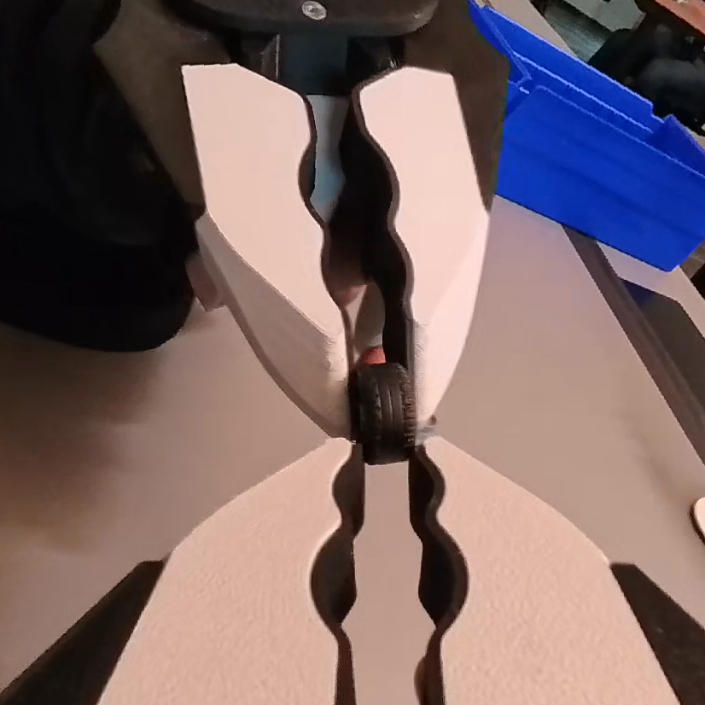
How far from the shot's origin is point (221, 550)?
0.308 feet

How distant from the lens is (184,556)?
0.307 ft

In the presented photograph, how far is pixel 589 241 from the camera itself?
2.465 feet

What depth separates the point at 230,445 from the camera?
307 mm

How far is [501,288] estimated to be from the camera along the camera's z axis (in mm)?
563

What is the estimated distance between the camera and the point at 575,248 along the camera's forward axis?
71.0cm

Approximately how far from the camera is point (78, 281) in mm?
324

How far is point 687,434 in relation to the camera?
1.692 ft

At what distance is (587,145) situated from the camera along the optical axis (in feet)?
2.238
